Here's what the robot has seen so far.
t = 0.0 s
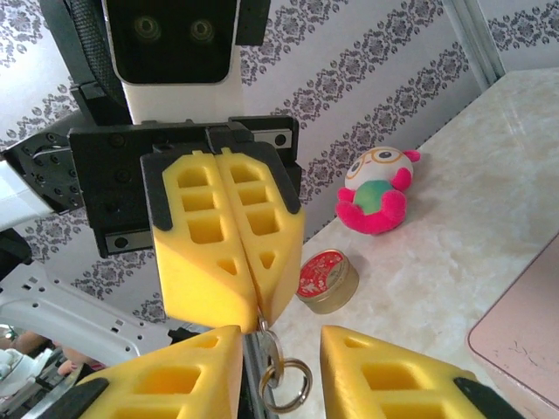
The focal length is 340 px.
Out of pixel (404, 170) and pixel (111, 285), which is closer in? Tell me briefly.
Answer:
Going with pixel (404, 170).
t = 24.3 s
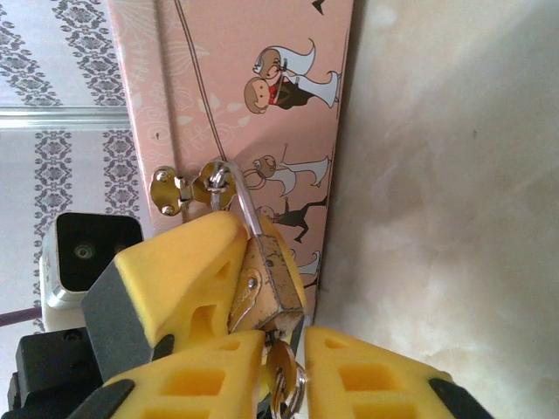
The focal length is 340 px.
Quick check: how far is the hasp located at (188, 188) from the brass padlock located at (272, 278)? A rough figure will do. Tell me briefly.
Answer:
About 60 millimeters, straight-line.
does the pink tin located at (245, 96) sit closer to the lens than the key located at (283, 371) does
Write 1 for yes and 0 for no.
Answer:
0
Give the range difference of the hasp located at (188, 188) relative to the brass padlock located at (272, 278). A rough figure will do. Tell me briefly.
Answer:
The hasp located at (188, 188) sits 41 millimeters further back.
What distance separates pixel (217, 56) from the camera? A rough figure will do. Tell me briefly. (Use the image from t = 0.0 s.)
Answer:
About 132 millimeters.
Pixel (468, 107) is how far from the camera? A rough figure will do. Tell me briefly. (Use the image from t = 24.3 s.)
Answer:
92 millimeters from the camera.
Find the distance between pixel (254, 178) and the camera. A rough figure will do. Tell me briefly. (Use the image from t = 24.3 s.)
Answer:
About 154 millimeters.
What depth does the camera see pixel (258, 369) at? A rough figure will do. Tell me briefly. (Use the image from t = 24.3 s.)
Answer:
It's 83 millimeters away.
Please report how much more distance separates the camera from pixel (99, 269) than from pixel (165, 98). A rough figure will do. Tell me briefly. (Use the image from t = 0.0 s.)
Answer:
Roughly 547 millimeters farther from the camera.
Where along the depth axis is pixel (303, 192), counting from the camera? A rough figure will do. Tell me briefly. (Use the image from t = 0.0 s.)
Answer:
Roughly 750 millimeters.
